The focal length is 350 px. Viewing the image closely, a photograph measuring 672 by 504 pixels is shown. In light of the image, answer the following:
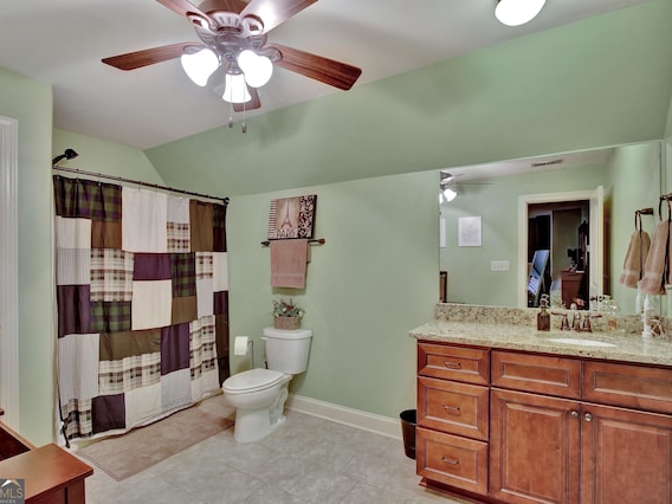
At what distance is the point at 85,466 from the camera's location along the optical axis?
3.45ft

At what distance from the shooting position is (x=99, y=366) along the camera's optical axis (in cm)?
253

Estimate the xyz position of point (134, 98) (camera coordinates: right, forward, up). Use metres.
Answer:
(-1.38, 2.39, 1.05)

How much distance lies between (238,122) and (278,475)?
98.5 inches

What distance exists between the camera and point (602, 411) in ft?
5.25

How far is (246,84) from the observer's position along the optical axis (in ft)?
5.53

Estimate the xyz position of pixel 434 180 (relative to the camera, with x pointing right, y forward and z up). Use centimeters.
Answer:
(69, 251, 50)

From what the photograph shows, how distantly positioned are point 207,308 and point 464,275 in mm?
2287

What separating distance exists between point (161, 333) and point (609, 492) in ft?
9.79

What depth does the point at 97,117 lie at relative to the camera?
8.72 ft

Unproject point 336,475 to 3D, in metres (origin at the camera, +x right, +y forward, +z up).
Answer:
(0.00, 2.15, -1.35)

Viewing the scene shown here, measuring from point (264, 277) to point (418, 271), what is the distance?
4.80 ft

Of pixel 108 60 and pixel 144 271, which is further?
pixel 144 271

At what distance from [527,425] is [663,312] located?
3.12 ft

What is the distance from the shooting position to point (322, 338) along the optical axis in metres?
2.97

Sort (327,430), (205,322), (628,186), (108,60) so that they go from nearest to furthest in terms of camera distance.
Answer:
(108,60) < (628,186) < (327,430) < (205,322)

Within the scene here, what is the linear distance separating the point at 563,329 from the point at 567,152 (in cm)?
104

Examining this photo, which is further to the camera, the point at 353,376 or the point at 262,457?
the point at 353,376

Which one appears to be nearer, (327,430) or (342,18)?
(342,18)

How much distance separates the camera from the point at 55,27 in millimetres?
1662

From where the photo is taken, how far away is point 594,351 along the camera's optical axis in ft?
5.31

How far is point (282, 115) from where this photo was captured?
258cm

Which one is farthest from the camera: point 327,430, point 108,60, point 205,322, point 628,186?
point 205,322
